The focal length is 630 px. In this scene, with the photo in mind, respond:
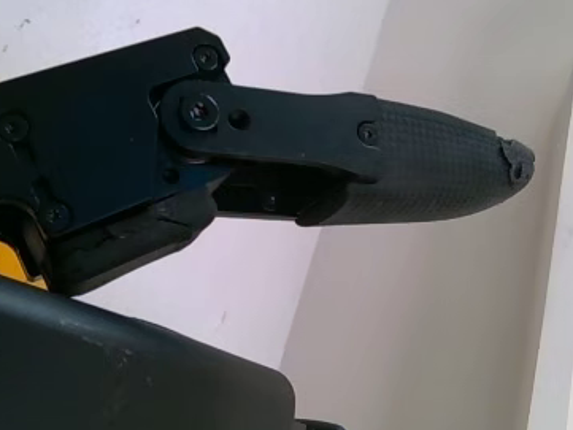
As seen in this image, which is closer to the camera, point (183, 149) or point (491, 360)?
point (183, 149)

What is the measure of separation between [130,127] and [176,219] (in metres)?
0.01

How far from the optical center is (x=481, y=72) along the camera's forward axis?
2.656ft

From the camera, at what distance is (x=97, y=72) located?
87mm

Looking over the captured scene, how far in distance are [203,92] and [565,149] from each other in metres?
0.72

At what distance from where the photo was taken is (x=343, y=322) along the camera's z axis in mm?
696

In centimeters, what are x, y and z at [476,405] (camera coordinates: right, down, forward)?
(19.7, 19.8, 65.9)

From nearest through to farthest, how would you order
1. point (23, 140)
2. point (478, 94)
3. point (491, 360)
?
point (23, 140), point (491, 360), point (478, 94)

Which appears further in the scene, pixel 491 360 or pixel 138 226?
pixel 491 360

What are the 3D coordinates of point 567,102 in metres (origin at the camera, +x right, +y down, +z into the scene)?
(0.337, -0.136, 0.775)

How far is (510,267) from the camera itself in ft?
2.30

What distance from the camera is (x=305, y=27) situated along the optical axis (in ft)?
1.86

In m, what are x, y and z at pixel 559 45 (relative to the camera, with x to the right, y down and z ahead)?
(0.339, -0.212, 0.802)

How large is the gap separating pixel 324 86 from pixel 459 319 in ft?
0.95

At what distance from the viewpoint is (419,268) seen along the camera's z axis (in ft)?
2.33

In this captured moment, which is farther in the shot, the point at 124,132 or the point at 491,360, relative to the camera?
the point at 491,360

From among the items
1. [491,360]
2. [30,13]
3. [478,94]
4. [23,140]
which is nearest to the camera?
[23,140]

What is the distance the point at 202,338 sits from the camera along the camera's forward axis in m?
0.47

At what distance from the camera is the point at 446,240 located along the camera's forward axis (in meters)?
0.72

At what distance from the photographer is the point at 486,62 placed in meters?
0.81

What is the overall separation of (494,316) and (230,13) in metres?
0.45

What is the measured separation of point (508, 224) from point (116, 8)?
0.55 meters

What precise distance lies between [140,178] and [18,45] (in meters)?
0.19
